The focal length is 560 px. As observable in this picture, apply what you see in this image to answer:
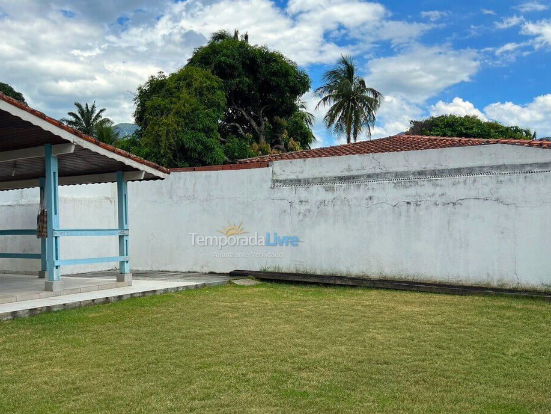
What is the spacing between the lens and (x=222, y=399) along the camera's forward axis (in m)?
4.22

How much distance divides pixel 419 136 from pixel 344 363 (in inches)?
518

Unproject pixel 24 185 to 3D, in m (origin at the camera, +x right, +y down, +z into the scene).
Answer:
(-5.51, -0.48, 12.16)

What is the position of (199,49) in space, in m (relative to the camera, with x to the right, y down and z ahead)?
(-3.79, -7.80, 27.85)

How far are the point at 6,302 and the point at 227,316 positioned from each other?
10.7ft

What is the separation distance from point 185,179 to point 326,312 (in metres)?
6.24

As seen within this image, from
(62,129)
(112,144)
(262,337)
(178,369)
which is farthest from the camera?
(112,144)

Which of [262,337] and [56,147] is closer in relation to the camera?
[262,337]

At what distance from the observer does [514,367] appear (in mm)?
5185

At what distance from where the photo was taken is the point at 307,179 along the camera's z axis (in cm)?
1182

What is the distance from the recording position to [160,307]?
8.29 m

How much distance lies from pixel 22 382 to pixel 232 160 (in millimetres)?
21518

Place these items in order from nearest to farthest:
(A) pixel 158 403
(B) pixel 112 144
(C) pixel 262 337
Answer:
(A) pixel 158 403
(C) pixel 262 337
(B) pixel 112 144

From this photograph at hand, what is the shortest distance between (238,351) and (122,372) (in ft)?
4.02

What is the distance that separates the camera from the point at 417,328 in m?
6.94

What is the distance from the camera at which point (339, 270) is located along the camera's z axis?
37.5 feet

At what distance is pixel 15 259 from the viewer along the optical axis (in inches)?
533

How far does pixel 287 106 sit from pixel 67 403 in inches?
1057

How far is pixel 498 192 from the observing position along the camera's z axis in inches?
391

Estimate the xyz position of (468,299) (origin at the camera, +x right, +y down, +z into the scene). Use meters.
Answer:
(3.12, 1.50, 9.28)

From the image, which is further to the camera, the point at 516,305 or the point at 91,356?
the point at 516,305

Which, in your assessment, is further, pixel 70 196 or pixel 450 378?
pixel 70 196

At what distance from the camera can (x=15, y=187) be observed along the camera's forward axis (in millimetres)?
12369
